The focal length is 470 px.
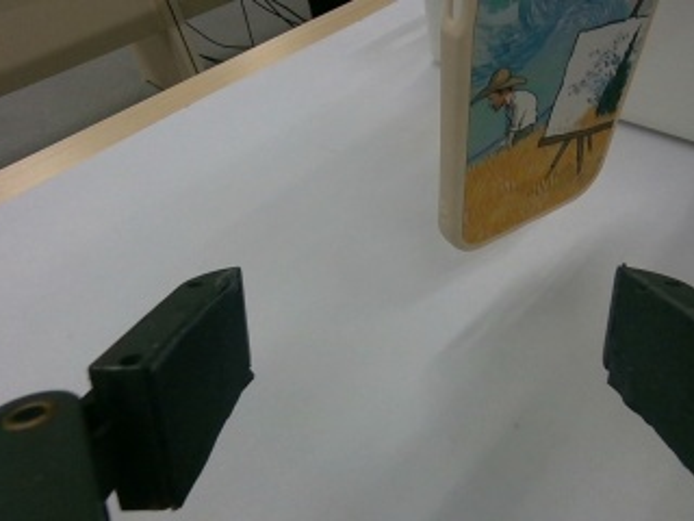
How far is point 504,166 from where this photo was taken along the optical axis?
0.567 feet

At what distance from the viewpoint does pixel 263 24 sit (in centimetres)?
195.8

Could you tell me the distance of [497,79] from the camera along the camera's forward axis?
14.9cm

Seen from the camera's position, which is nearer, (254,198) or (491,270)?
(491,270)

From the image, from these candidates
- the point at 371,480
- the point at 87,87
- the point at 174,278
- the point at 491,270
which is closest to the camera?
the point at 371,480

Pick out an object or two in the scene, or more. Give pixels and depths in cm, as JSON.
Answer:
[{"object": "case", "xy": [532, 120], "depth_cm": 16.6}]

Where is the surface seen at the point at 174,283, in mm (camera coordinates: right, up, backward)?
(-94, -13, -268)

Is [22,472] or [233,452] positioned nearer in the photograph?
[22,472]

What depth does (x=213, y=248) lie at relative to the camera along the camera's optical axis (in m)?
0.282

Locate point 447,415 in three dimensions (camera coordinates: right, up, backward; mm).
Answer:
(42, -64, -189)

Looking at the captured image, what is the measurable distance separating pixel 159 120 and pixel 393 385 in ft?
1.001

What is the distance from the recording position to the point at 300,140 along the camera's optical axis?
0.346 m

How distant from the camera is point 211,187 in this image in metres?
0.323

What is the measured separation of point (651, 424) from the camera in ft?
0.271

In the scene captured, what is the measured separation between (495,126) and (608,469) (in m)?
0.131

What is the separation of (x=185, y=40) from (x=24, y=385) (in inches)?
65.87

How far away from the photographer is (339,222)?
27.9 centimetres

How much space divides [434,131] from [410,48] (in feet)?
0.454
